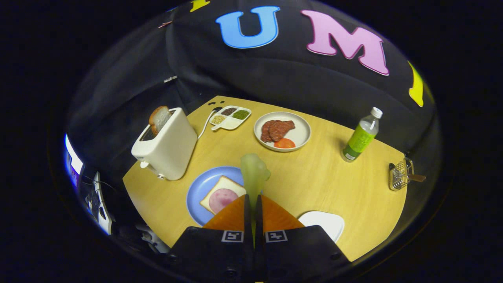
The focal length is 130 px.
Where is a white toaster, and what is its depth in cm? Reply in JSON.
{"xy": [163, 150], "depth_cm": 28.6}
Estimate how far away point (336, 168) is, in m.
0.339
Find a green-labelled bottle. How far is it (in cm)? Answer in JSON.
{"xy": [353, 146], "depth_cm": 30.2}
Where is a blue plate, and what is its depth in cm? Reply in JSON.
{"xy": [205, 182], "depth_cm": 33.8}
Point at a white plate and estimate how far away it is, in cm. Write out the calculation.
Pixel: (299, 135)
Edges: (254, 131), (311, 131)
Span in the image = 311 - 254 = 57 px
Actual span: about 20.9 cm
Distance from the camera = focal length * actual span / span in the image = 130 * 20.9 / 57 = 47.7 cm
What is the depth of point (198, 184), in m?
0.327
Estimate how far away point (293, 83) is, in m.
0.499
